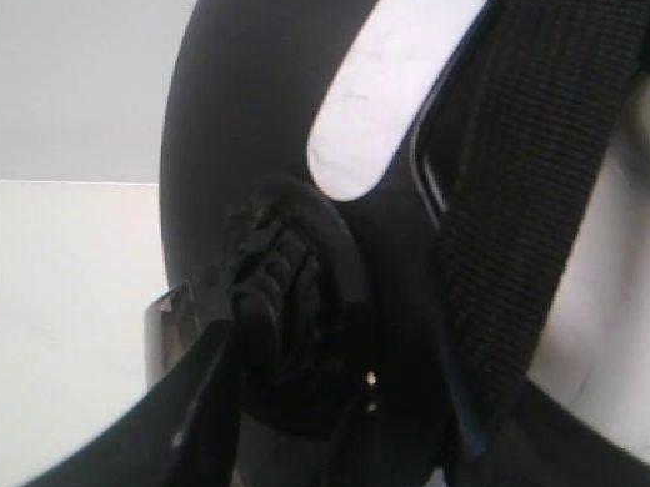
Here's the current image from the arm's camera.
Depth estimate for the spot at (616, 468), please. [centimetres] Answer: around 7.2 centimetres
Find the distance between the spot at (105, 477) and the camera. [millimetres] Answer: around 70 millimetres
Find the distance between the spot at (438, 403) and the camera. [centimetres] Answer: around 10.1 centimetres
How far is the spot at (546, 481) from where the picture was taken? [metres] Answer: around 0.069 metres
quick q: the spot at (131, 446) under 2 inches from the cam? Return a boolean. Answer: false
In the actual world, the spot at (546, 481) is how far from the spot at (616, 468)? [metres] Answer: around 0.009 metres
